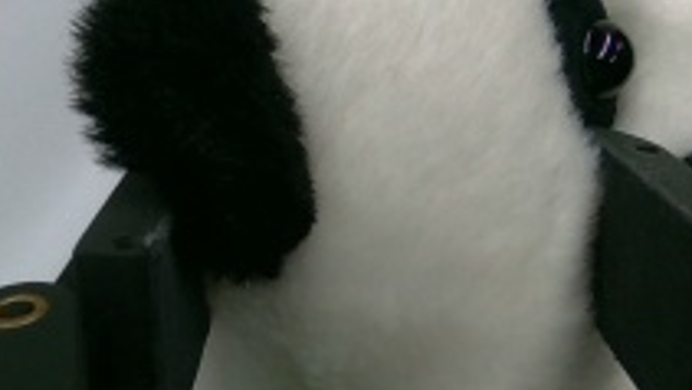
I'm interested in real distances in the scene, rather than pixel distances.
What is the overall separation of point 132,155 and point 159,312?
0.82 inches

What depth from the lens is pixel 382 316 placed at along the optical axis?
0.102 metres

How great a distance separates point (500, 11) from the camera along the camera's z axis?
0.325ft

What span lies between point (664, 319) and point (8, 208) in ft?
0.642

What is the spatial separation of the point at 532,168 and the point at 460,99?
0.015 metres

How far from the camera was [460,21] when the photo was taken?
9.7 centimetres

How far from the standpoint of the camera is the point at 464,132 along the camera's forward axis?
0.320ft

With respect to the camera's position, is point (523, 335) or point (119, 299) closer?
point (119, 299)

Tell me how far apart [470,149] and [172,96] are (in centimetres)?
4.1

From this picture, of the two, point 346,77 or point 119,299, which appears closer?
point 119,299

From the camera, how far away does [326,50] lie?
0.308 ft

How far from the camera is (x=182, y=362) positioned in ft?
0.263

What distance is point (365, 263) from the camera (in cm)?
9.9

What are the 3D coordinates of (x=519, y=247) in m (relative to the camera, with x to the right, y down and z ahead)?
(0.025, 0.007, 0.102)

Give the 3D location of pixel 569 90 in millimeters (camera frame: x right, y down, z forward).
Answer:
(31, -15, 98)

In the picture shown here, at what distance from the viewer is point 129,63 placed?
8.6 cm

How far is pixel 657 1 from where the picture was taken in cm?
11.4

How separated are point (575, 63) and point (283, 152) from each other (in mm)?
47

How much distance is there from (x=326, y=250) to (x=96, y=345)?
0.035 metres

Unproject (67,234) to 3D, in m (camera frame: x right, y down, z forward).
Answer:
(-0.084, 0.012, 0.213)
